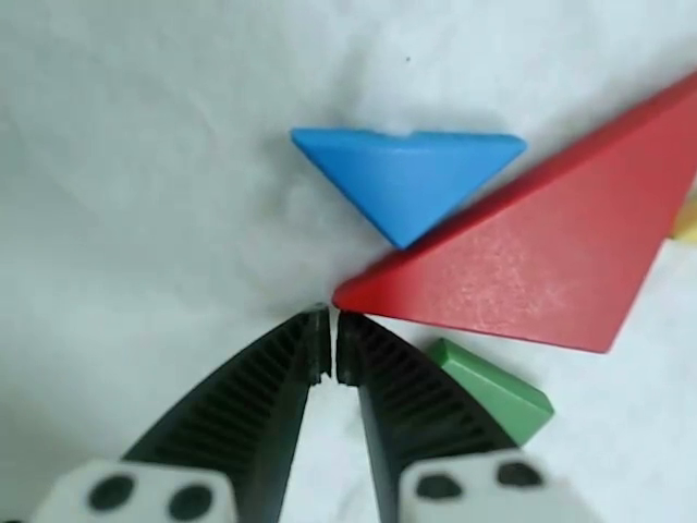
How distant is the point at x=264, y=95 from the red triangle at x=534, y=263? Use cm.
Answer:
7.0
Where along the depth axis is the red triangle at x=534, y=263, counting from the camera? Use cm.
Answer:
11.1
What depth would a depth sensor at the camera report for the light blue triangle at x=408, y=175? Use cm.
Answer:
10.1
